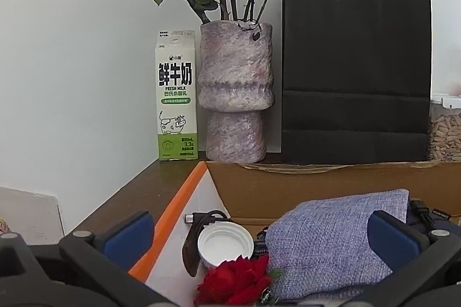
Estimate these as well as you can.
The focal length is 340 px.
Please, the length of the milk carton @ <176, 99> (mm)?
230 millimeters
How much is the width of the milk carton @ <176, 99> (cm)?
7.1 centimeters
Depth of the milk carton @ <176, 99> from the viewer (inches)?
22.5 inches
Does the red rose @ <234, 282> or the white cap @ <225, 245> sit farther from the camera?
The white cap
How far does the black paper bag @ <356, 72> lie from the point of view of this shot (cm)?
52.7 centimeters
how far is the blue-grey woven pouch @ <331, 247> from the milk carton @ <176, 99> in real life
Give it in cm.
44.1 centimeters
